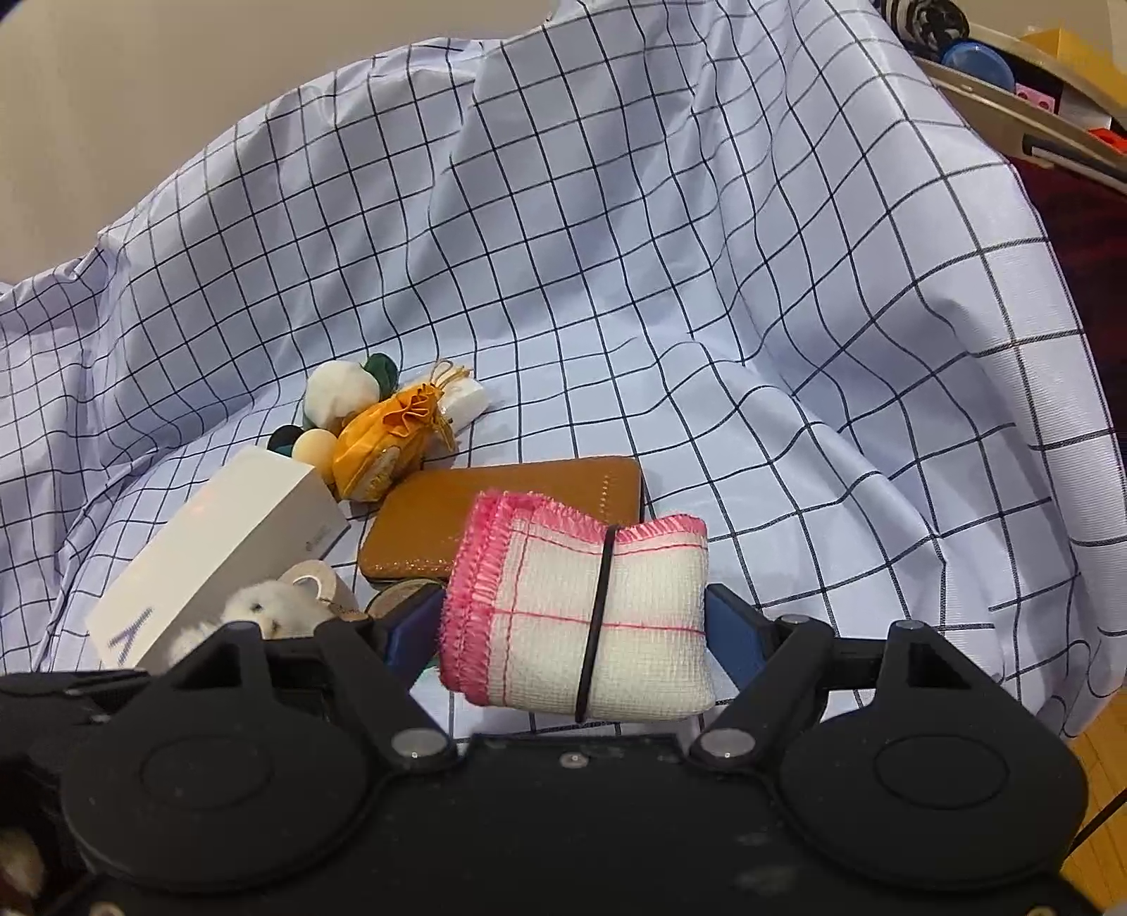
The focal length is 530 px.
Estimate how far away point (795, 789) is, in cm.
4.6
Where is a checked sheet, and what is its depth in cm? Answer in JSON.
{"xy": [705, 282], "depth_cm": 38.1}
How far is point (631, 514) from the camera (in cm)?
26.3
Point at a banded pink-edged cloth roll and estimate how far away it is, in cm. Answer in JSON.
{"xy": [578, 607], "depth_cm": 12.9}
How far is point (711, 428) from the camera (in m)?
0.312
